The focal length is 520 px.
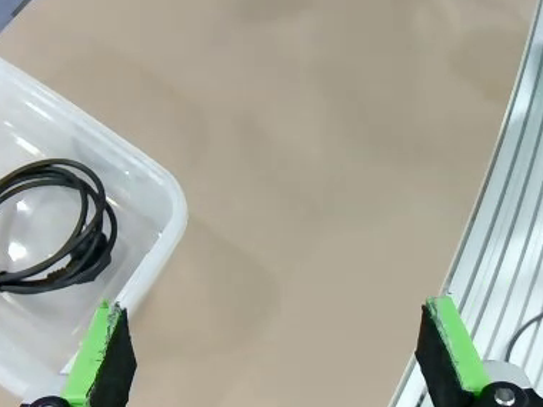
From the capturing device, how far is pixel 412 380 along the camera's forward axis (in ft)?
2.008

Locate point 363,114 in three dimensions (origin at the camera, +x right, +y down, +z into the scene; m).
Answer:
(0.103, -0.098, 0.566)

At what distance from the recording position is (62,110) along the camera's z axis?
41.1cm

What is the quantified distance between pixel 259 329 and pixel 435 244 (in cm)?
19.9

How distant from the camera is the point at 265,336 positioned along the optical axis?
471 millimetres

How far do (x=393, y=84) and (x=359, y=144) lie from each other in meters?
0.095

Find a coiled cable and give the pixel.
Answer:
[35,230]

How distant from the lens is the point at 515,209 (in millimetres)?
707

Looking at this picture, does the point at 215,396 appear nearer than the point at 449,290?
Yes

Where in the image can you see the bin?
(152, 202)

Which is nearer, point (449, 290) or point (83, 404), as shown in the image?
point (83, 404)

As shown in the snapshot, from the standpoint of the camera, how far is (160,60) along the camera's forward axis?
57.1 centimetres

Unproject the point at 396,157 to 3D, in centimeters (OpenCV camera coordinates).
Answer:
(13.6, -4.9, 55.0)

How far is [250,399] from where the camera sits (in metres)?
0.449

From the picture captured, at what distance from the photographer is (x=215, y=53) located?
0.580m

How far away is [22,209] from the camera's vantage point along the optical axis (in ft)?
1.602

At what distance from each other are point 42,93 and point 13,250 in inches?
6.50

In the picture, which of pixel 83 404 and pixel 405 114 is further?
pixel 405 114

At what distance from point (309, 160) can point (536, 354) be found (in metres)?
0.421
